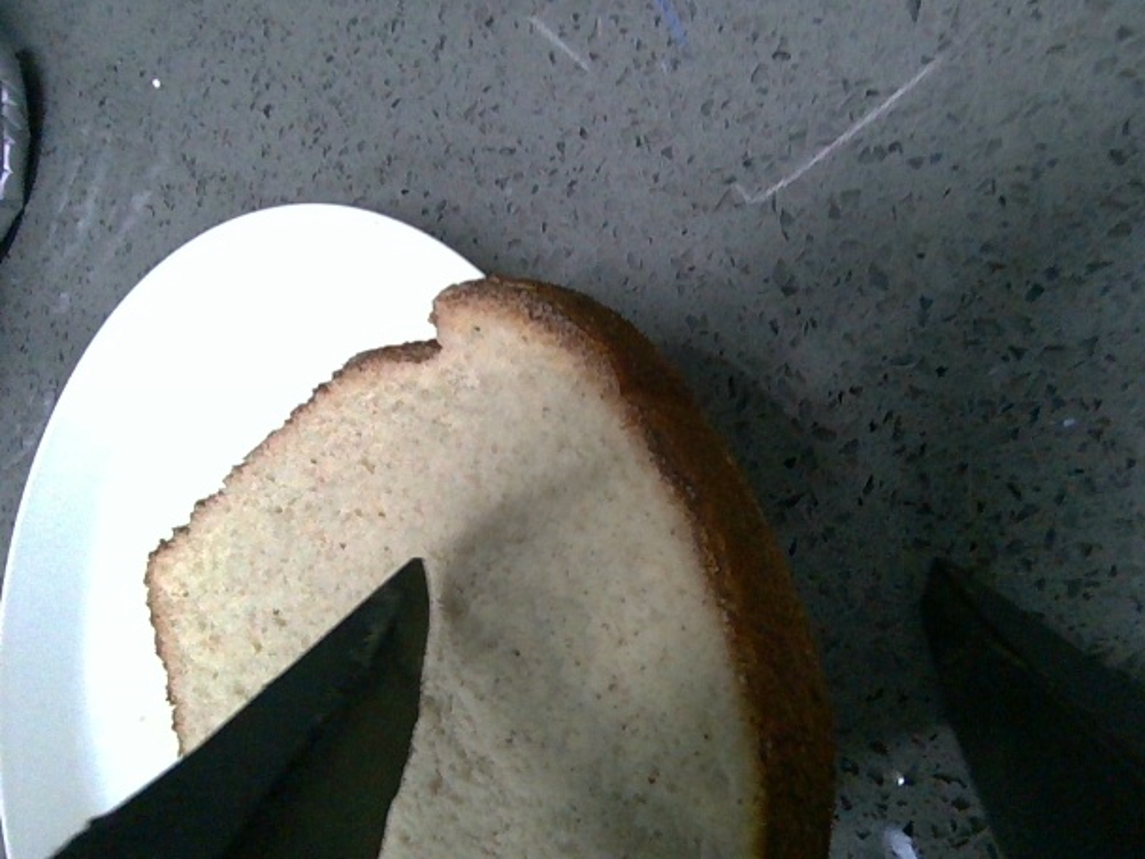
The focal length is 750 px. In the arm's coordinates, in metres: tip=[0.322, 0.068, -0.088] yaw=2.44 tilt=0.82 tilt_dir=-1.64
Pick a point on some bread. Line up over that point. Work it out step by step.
Bread: pixel (548, 598)
Where the gripper would land: (662, 583)
Offset right in the image ≈ -0.009 m
Offset up in the image ≈ -0.001 m
Image right, in the arm's axes = (cos(yaw), sin(yaw)) = (cos(2.44), sin(2.44)) = (-0.764, 0.645)
Image up, in the arm's axes = (-sin(yaw), cos(yaw)) = (-0.645, -0.764)
Move = offset right × image right + offset up × image up = -0.009 × (-0.764, 0.645) + (-0.001) × (-0.645, -0.764) = (0.008, -0.005) m
New position = tip + move = (0.322, 0.068) + (0.008, -0.005) = (0.330, 0.063) m
Distance to move = √(0.008² + (-0.005)²) = 0.009 m
Lined up to begin with (within 0.02 m)? 0.009 < 0.02, so yes
